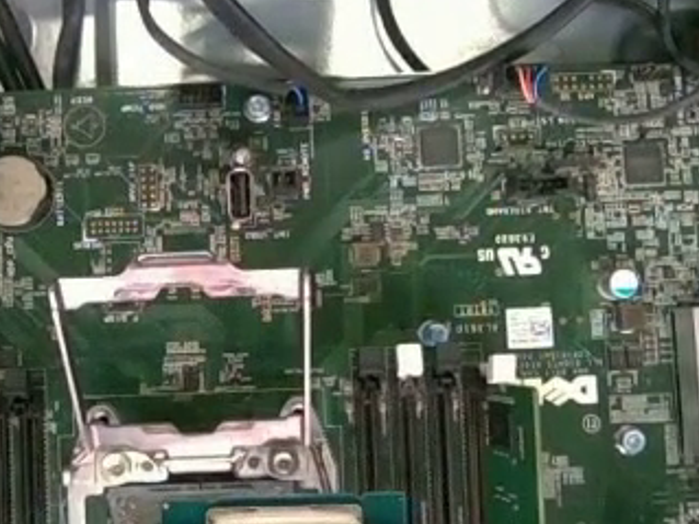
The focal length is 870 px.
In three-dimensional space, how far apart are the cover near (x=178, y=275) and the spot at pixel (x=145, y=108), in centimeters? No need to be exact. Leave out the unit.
5

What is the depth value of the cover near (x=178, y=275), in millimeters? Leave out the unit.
237

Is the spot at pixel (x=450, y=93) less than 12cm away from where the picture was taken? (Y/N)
N

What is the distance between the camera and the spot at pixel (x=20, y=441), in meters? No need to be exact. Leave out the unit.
0.23

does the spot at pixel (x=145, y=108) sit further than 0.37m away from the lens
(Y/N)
N

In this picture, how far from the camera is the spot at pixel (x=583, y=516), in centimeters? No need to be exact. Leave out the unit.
25

